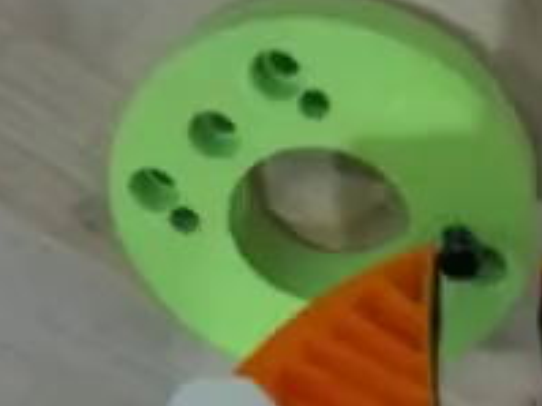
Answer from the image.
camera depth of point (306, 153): 22.0 cm.
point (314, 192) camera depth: 22.4 cm.
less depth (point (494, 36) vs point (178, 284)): Point (494, 36).
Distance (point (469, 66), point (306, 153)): 4.4 cm.
